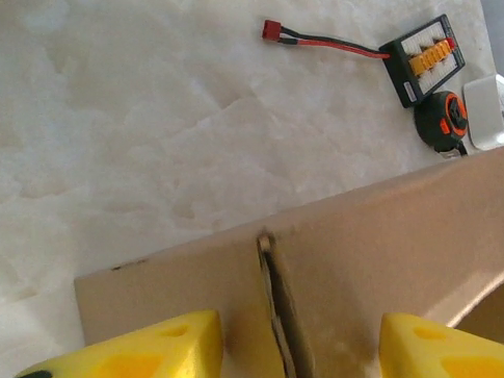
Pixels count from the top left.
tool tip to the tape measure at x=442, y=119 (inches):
14
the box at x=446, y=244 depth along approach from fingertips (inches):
2
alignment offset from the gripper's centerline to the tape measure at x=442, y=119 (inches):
right: 5, down: 2
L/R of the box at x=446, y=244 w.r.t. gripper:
right
